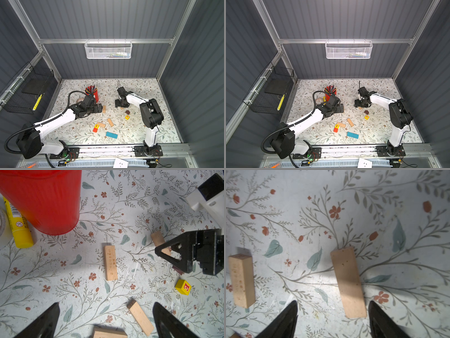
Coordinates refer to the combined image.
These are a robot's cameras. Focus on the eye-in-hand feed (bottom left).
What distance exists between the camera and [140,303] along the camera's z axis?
24.4 cm

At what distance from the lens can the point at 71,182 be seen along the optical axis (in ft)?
0.356

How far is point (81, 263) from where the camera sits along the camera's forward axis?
20.9 cm

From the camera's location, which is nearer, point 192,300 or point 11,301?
point 11,301

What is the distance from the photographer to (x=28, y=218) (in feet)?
0.459

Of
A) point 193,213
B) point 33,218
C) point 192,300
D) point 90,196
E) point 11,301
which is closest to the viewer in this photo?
point 33,218

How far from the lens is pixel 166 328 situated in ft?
0.254

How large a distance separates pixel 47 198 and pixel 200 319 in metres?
0.463

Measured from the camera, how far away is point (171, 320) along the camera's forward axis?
0.073 m

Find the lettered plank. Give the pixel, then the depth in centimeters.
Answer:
(110, 263), 21.7 centimeters

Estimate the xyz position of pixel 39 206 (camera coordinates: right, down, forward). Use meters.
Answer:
(-0.091, -0.055, 0.112)

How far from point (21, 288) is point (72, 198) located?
7.06 inches

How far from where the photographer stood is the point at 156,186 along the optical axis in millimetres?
322

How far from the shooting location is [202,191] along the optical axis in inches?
6.90

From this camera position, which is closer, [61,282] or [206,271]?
[206,271]

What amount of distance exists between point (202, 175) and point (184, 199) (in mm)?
178

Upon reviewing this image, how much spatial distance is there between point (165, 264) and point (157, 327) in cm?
23.1

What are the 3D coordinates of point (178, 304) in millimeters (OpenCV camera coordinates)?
(190, 136, 283)
